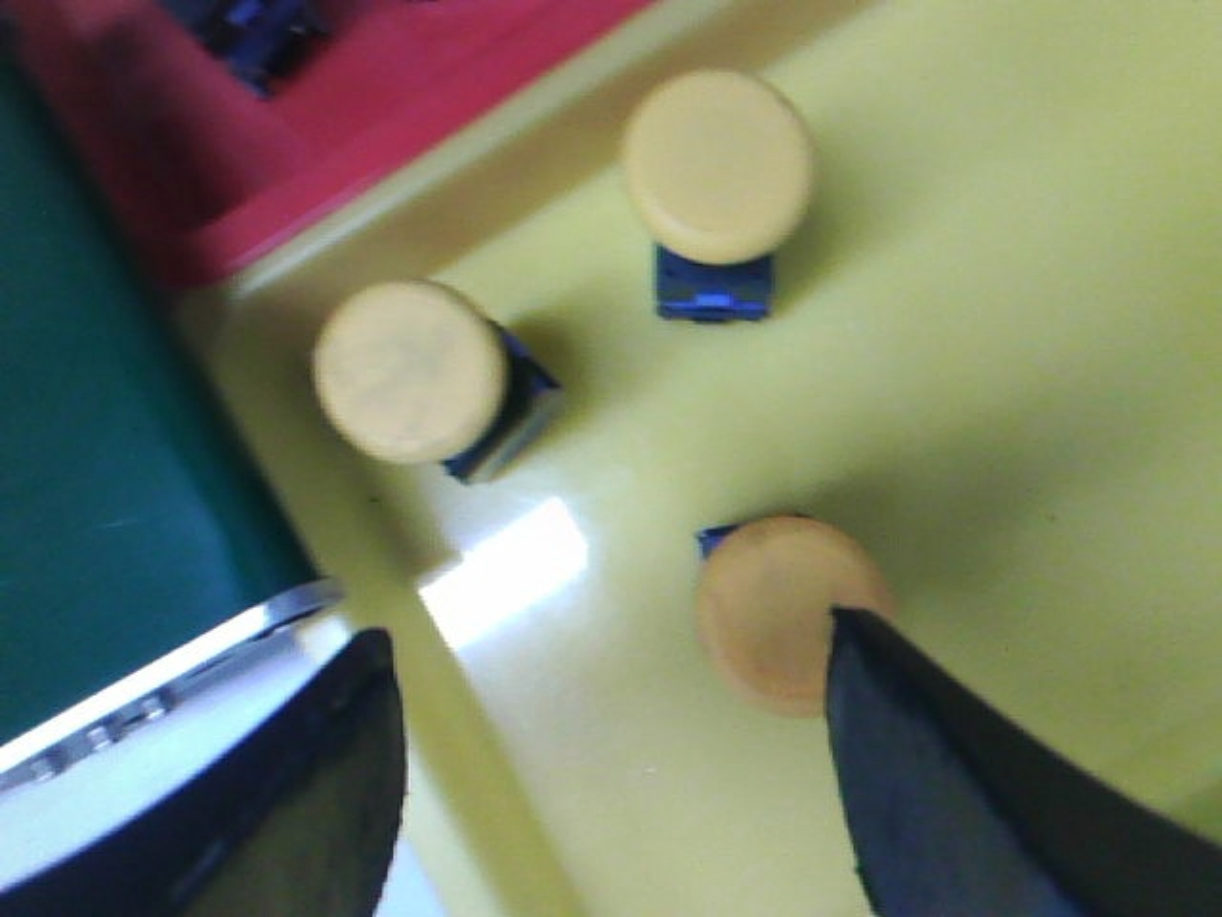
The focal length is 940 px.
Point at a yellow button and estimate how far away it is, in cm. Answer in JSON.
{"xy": [718, 153], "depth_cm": 18.6}
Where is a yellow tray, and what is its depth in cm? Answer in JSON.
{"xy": [978, 383], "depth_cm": 25.4}
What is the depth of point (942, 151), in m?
0.259
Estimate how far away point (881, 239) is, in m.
0.259
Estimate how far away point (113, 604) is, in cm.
19.8
